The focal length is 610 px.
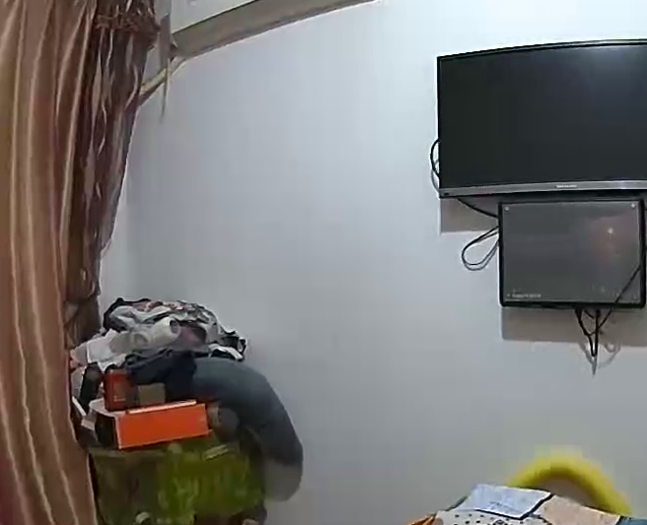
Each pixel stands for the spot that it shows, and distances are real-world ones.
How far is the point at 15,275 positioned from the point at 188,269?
0.668 m

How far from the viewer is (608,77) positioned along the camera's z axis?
149.1cm

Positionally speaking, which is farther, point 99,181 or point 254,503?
point 99,181

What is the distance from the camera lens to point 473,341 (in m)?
1.706

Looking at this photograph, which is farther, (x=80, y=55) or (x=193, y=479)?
(x=80, y=55)

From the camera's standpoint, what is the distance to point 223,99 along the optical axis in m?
2.267

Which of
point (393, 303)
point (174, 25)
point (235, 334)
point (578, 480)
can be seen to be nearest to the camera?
point (578, 480)

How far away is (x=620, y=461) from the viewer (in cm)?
145.7

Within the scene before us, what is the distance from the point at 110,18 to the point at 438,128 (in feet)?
5.047

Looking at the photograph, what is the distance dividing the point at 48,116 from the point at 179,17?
0.608m

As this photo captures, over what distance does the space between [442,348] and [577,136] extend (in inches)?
28.59

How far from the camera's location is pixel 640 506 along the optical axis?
1416 millimetres

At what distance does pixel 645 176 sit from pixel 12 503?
82.04 inches

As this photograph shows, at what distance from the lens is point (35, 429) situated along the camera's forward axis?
180.3 centimetres

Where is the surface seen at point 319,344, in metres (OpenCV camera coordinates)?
(-0.014, 0.263, 1.968)

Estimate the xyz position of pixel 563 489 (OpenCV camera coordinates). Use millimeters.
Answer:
(666, 622, 1519)

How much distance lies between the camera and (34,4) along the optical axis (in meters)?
2.072

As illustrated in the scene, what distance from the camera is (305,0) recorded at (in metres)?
2.032

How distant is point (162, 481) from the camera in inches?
65.95

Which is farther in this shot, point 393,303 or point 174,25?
point 174,25

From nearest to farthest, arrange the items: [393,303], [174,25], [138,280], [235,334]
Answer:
[393,303], [235,334], [174,25], [138,280]

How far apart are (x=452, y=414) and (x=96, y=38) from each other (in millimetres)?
2049

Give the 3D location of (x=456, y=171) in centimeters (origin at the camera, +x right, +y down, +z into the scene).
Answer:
(36.2, -26.4, 169.3)
